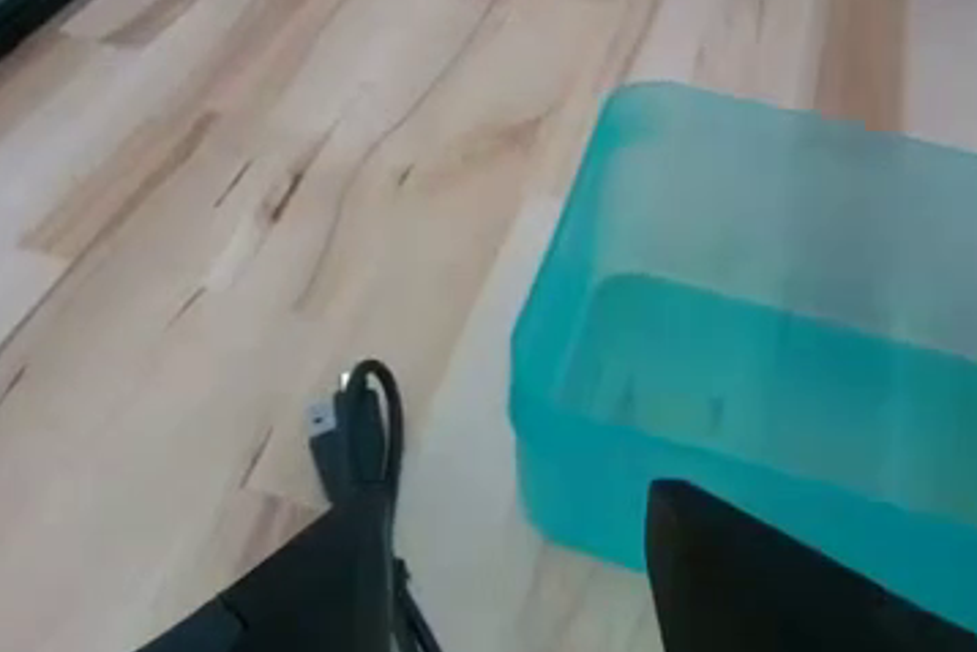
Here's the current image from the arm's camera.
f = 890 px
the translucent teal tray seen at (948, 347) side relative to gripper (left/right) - right
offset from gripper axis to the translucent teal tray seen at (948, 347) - 15.3 cm right, 3.5 cm down
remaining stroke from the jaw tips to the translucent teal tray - 17.2 cm
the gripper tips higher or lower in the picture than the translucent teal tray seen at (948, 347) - lower
